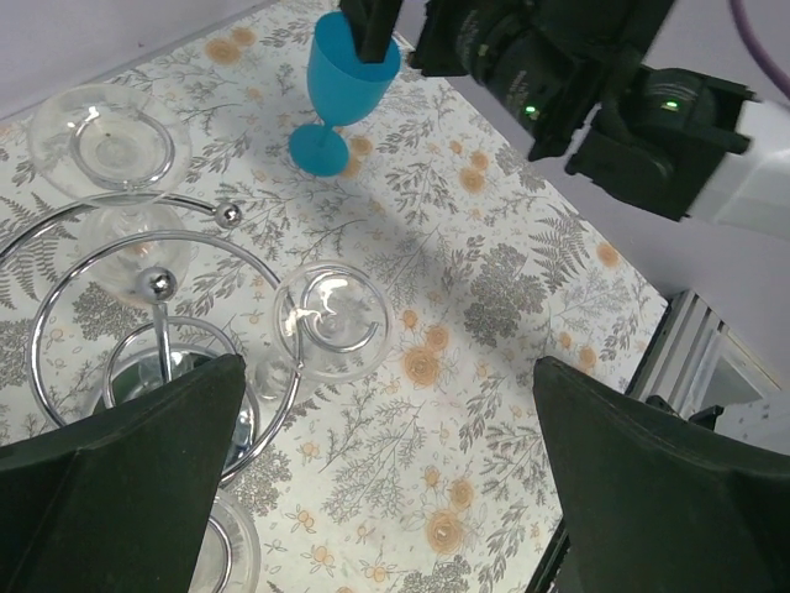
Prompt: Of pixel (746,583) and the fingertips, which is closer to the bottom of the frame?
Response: pixel (746,583)

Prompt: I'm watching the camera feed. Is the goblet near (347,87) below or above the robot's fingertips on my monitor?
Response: above

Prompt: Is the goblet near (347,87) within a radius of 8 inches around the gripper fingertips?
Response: no

